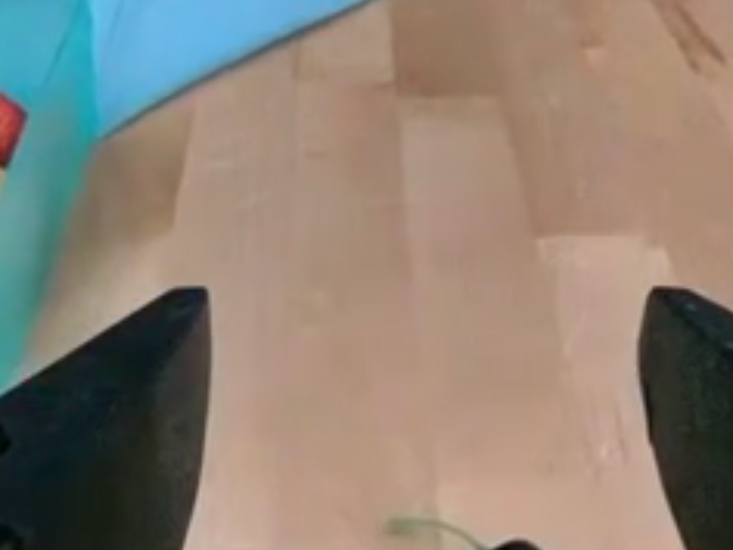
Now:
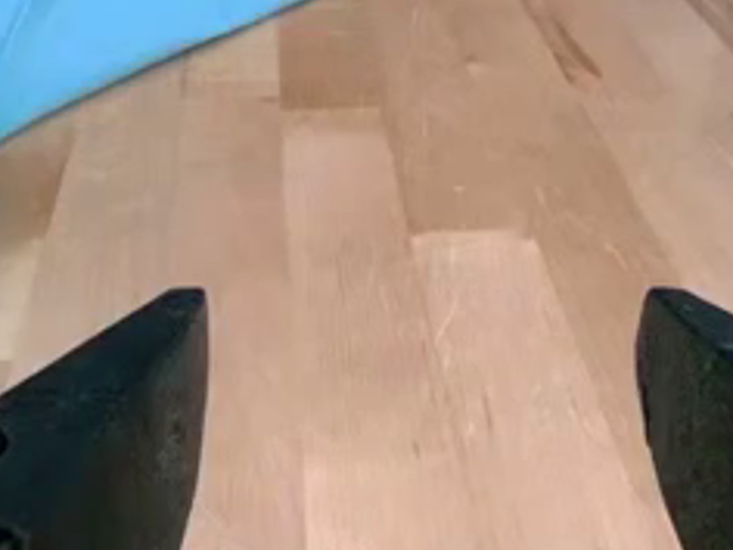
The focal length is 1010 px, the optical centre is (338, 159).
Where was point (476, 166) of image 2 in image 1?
[599, 162]
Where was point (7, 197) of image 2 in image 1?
[129, 187]
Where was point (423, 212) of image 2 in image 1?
[547, 213]
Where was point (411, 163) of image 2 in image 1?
[532, 158]
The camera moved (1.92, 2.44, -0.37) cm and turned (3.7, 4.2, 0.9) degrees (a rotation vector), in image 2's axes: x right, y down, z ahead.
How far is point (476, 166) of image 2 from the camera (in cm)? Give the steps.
In image 1: (599, 162)
Lens distortion: small
Corrected for the turn = (599, 162) rotated by (-3.7, -4.2, -0.9) degrees = (522, 223)
Shift in y = 223 - 166 = 57 px
Pixels from centre = 223 - 159 = 64 px
Depth = (focal length * move down - pixels from centre * move ahead) / shift = (1010 * 2.44 - 64 * (-0.37)) / 57 = (2464.4 - (-23.68)) / 57 = 2488.08 / 57 = 43.7 cm
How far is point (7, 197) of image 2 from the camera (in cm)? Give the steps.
In image 1: (129, 187)
Lens distortion: small
Corrected for the turn = (129, 187) rotated by (-3.7, -4.2, -0.9) degrees = (50, 258)
Shift in y = 258 - 197 = 61 px
Pixels from centre = 258 - 159 = 99 px
Depth = (focal length * move down - pixels from centre * move ahead) / shift = (1010 * 2.44 - 99 * (-0.37)) / 61 = (2464.4 - (-36.63)) / 61 = 2501.03 / 61 = 41.0 cm
